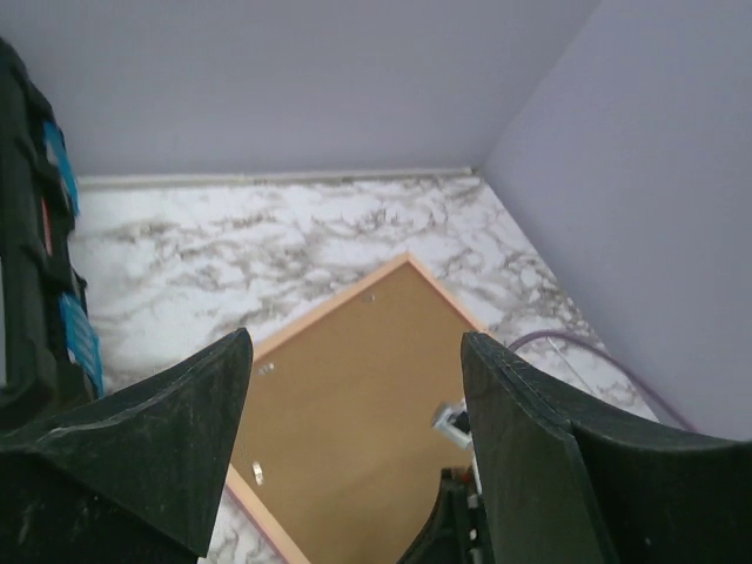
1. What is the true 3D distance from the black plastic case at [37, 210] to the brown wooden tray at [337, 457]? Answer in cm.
38.5 centimetres
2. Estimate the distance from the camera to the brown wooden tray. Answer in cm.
53.0 centimetres
